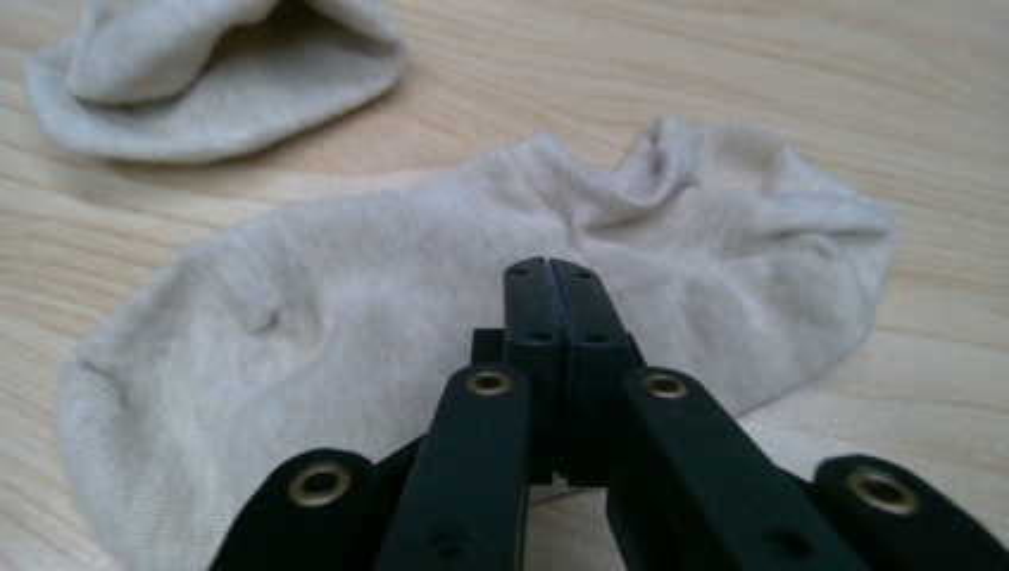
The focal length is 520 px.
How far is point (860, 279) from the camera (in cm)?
12.0
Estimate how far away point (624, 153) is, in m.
0.144
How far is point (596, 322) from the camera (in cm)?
8.1
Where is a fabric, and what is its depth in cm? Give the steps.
Location: (284, 348)
Opposite edges: (61, 439), (876, 206)
Apparent span = sqrt((876 - 61)^2 + (439 - 206)^2) = 848 px
True span ≈ 17.9 cm
Depth = focal length * true span / apparent span = 520 * 17.9 / 848 = 11.0 cm
